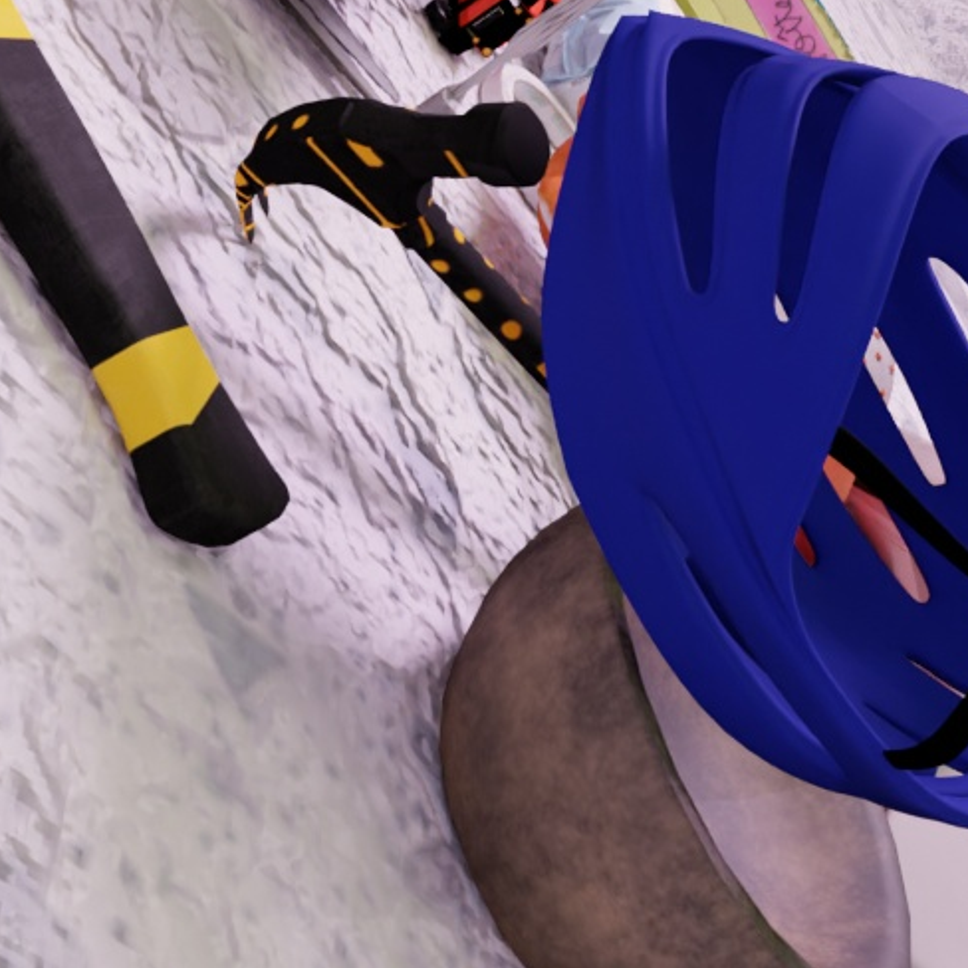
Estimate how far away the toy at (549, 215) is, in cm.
73.6
